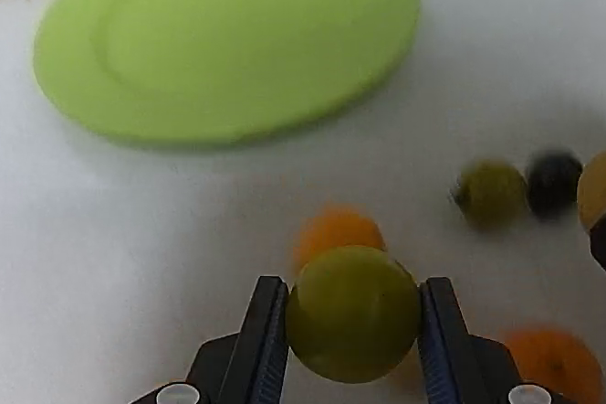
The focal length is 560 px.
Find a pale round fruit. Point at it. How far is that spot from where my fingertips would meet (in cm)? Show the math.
Where the fingertips would meet: at (351, 296), depth ≈ 13.1 cm
Pale round fruit: at (350, 303), depth ≈ 10.5 cm
Forward = object depth − fingertip depth = 10.5 − 13.1 = -2.6 cm
Right of the fingertips ≈ 0.0 cm
Down from the fingertips ≈ -0.5 cm
Distance = √(forward² + right² + down²) = √((-2.6)² + 0.0² + (-0.5)²) = 2.6 cm
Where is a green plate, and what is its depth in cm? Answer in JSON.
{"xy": [214, 31], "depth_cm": 30.2}
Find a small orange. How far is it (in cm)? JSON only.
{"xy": [548, 357], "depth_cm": 14.9}
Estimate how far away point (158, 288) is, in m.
0.199
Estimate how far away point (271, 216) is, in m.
0.224
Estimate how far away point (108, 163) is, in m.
0.241
